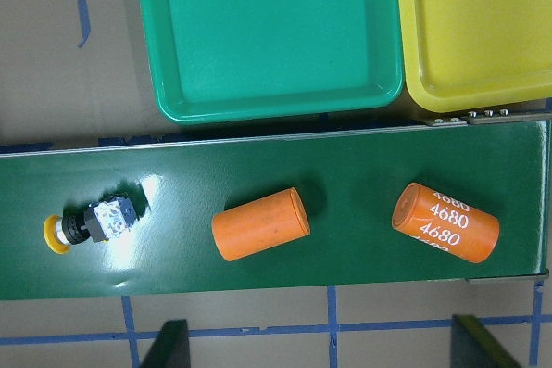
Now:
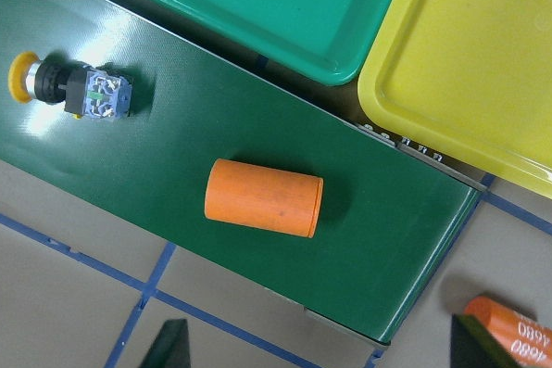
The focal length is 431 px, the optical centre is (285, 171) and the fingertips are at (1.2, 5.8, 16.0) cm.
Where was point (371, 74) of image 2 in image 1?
[415, 76]
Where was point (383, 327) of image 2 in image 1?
[536, 261]
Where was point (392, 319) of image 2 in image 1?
[539, 251]
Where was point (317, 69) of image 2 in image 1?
[369, 98]
